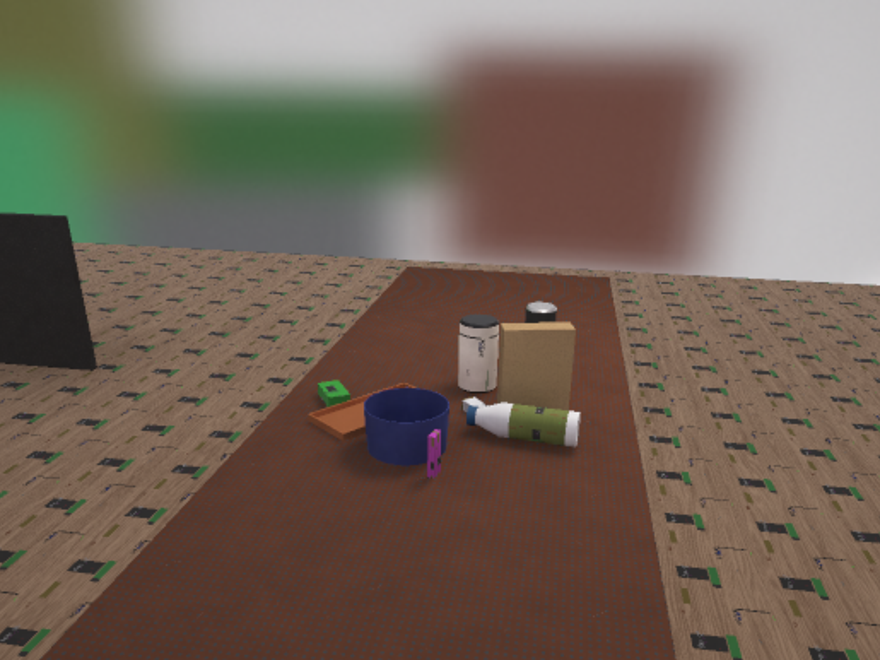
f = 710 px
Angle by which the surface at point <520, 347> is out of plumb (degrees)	0
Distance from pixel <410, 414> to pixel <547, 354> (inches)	8.8
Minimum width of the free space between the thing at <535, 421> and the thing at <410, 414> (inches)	1.4
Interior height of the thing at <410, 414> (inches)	2.4
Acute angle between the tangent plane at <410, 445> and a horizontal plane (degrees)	87
